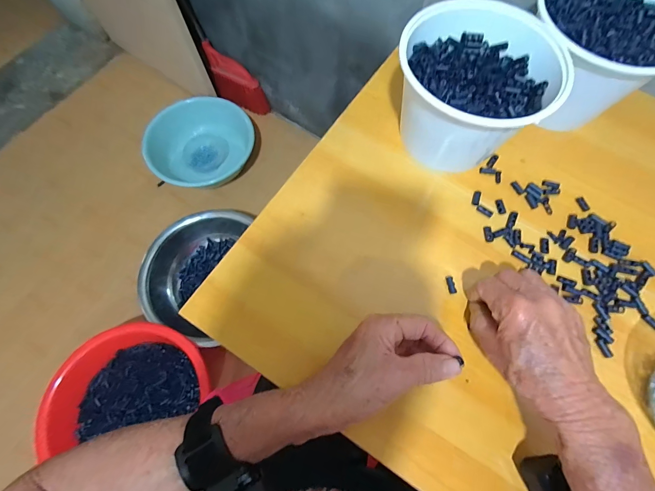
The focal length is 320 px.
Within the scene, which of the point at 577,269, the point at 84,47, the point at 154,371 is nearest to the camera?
the point at 577,269

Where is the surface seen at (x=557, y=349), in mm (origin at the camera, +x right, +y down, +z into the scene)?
(176, 79, 238)

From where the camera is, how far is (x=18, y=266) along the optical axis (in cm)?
80.9

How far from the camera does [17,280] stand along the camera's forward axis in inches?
31.47

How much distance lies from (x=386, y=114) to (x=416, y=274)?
221 mm

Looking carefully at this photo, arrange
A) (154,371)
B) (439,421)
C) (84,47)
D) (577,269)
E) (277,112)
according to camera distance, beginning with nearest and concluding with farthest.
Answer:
(439,421)
(577,269)
(154,371)
(277,112)
(84,47)

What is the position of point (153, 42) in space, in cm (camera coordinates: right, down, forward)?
(-58.4, -68.5, 108.6)

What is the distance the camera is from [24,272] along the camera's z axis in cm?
81.1

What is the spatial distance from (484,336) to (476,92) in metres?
0.27

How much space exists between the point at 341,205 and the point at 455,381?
8.76 inches

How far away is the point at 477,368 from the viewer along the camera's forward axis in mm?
316

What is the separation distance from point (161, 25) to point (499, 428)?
4.548 ft

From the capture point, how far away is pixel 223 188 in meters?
0.96

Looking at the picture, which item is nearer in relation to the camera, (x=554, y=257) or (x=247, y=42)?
(x=554, y=257)

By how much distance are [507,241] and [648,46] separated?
9.85 inches

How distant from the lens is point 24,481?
0.23 metres

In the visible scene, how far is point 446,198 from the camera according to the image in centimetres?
38.2

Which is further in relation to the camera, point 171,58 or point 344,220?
point 171,58

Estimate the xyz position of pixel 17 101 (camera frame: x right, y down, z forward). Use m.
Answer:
(-0.856, -0.399, 0.904)

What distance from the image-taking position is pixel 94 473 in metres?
0.23

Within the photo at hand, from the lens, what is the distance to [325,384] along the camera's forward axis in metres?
0.24

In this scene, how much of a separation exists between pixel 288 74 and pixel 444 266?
0.72 meters

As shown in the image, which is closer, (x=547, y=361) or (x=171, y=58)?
(x=547, y=361)
